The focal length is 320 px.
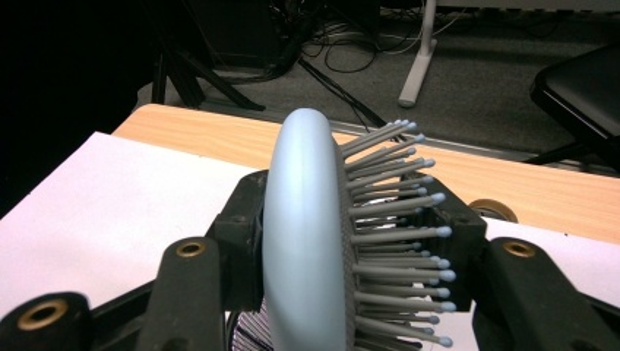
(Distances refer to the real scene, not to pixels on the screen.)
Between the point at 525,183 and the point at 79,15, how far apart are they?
138.8 centimetres

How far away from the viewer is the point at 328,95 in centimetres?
150.4

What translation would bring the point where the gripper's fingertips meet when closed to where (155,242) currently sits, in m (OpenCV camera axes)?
(-0.174, 0.066, 0.228)

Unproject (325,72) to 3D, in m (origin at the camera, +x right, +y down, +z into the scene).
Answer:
(0.080, -0.519, 1.607)

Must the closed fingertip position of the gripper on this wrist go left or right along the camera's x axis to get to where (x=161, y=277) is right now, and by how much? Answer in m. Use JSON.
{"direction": "left", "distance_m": 0.037}

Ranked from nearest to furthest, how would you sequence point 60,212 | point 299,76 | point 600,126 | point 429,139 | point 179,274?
point 179,274 → point 60,212 → point 600,126 → point 429,139 → point 299,76

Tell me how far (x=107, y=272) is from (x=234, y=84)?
145.1 centimetres

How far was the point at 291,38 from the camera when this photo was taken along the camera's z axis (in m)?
1.620

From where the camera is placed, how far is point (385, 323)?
7.8 cm

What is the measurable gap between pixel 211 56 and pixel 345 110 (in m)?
0.754

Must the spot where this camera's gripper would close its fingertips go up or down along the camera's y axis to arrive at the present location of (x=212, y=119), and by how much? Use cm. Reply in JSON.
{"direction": "up", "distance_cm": 9.3}

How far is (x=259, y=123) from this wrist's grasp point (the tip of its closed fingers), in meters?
0.375

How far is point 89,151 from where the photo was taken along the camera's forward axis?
1.482 ft

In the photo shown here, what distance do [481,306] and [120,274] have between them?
35.0cm

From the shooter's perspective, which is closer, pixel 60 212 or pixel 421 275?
pixel 421 275

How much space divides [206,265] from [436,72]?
1613 millimetres

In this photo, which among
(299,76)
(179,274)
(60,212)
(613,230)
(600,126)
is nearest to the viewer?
(179,274)

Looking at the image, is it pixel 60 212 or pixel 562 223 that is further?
pixel 60 212

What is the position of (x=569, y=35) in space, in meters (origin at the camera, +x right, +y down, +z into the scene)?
(1.223, -0.655, 1.485)

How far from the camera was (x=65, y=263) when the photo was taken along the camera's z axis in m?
0.340

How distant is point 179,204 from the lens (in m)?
0.368

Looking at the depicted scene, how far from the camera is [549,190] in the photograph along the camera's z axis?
1.087ft

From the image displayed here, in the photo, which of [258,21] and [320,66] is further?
[320,66]

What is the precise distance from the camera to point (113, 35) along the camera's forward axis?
123.8 centimetres

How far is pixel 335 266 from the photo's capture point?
0.217 feet

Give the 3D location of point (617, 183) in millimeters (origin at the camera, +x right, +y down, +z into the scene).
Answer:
(317, 9, 325)

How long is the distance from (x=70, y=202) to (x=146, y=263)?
0.521ft
